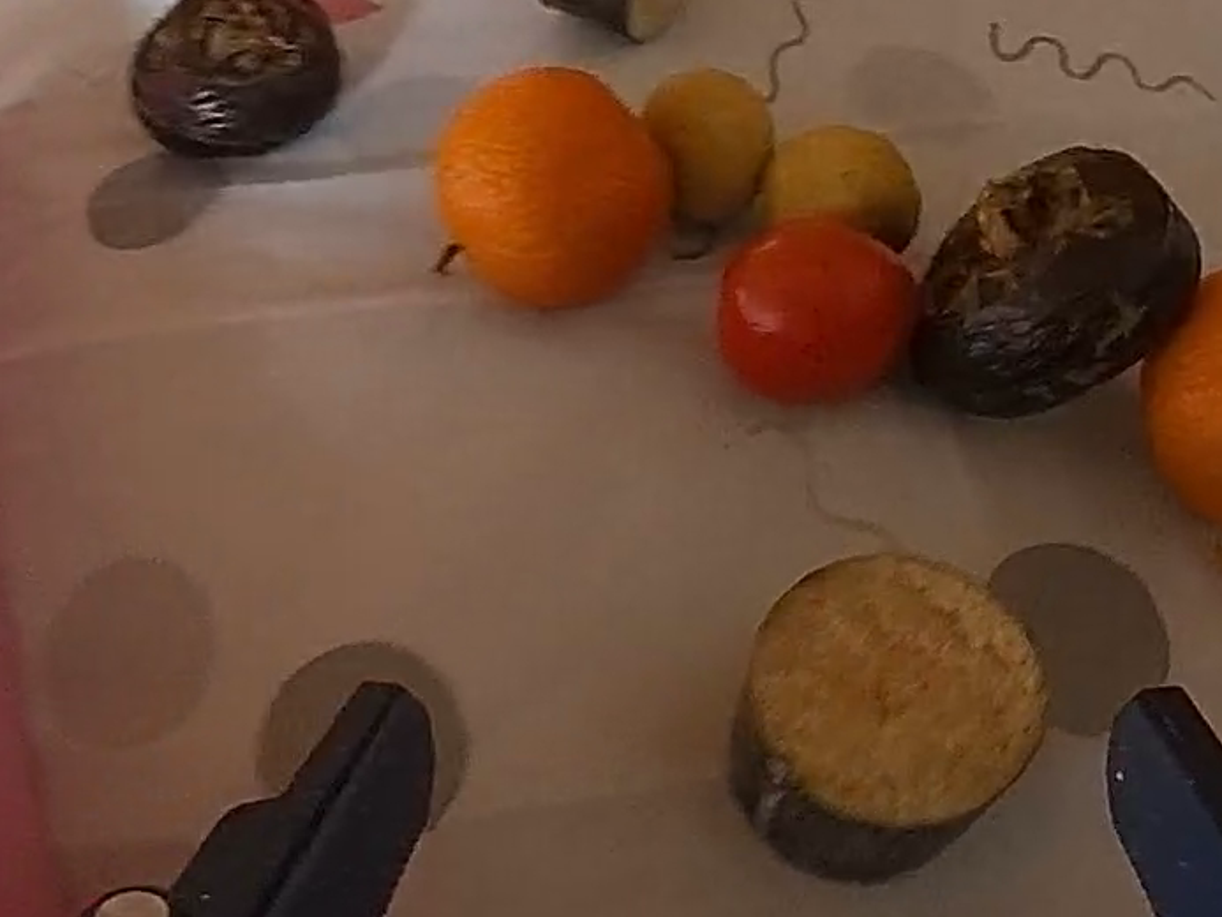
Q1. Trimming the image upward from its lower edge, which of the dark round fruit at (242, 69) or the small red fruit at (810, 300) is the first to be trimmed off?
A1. the small red fruit

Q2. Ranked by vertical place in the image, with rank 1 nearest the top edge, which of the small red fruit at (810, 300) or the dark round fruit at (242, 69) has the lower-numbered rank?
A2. the dark round fruit

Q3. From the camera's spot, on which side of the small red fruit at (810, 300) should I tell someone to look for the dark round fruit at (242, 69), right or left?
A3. left

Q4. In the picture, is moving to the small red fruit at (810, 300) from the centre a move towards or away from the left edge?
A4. away from

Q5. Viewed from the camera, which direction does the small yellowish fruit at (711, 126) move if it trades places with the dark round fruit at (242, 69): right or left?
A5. left

